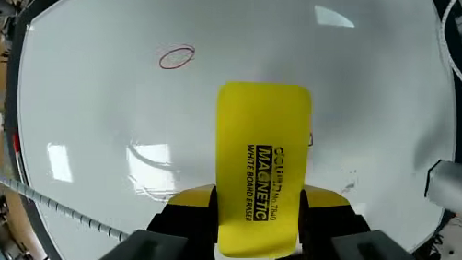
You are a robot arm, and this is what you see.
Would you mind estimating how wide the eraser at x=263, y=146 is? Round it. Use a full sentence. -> Edge to edge, the eraser at x=263, y=146 spans 4 centimetres.
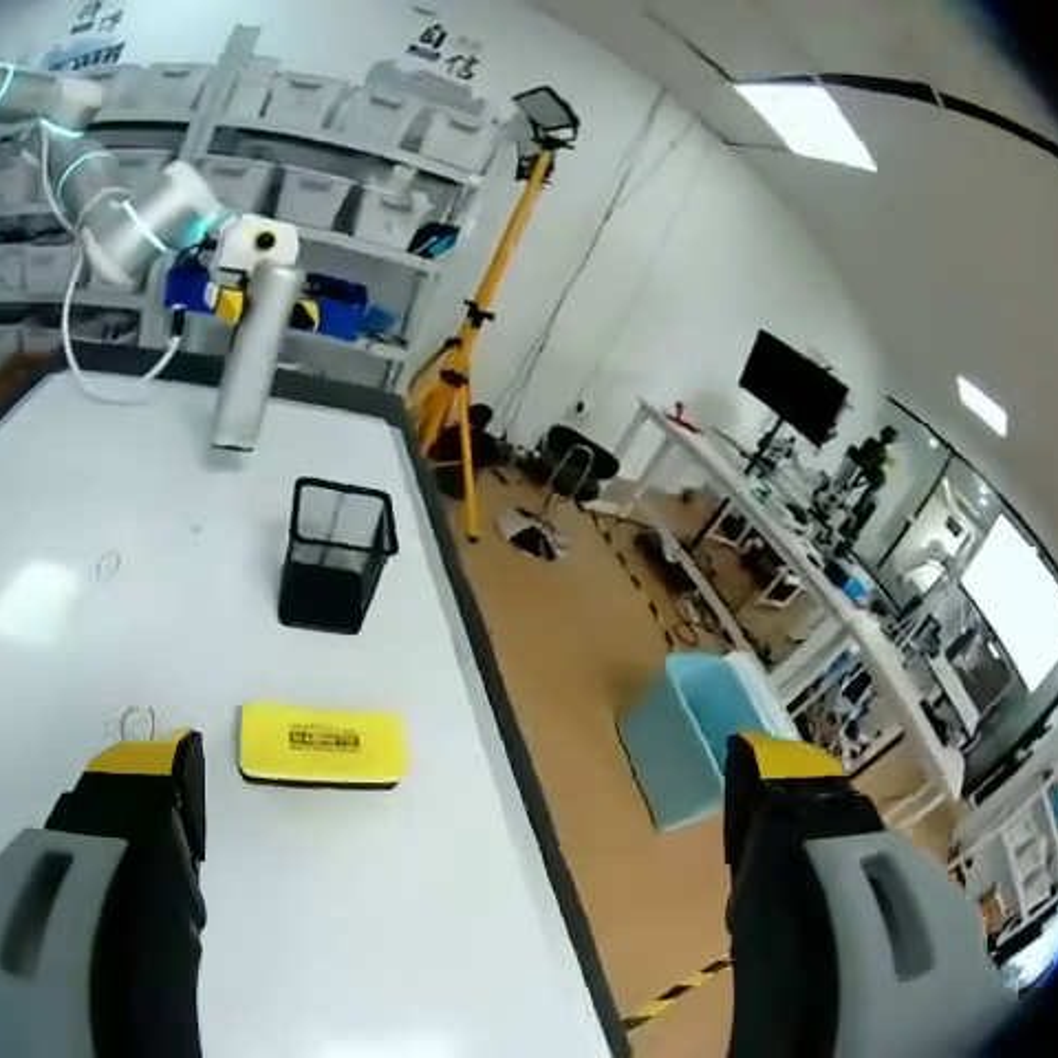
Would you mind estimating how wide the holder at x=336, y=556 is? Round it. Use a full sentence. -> Edge to edge, the holder at x=336, y=556 spans 7 centimetres.
